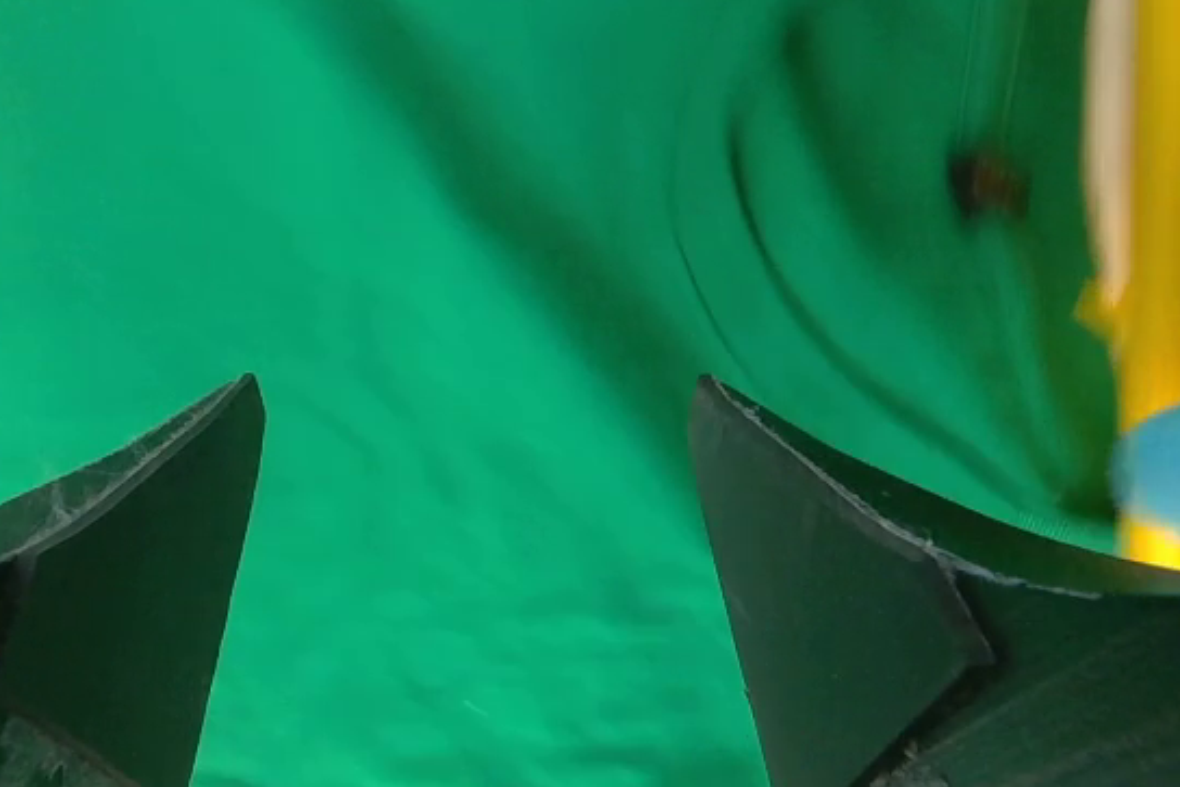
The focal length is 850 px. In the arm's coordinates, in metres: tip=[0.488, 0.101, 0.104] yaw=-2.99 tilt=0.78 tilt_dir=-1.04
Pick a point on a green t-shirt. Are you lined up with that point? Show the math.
Green t-shirt: pixel (447, 198)
Going straight down, the gripper lands at: (576, 323)
Error right in the picture: about -0.033 m
Error up in the picture: about 0.032 m
Picture right, in the arm's axes = (cos(yaw), sin(yaw)) = (cos(-2.99), sin(-2.99)) = (-0.989, -0.151)
Picture up, in the arm's axes = (-sin(yaw), cos(yaw)) = (0.151, -0.989)
Move = error right * picture right + error up * picture up = -0.033 * (-0.989, -0.151) + 0.032 * (0.151, -0.989) = (0.037, -0.027) m
Target = tip + move = (0.488, 0.101) + (0.037, -0.027) = (0.525, 0.074) m
Distance to move = sqrt(0.037^2 + (-0.027)^2) = 0.046 m
Lined up (within 0.02 m)? 0.046 >= 0.02, so no
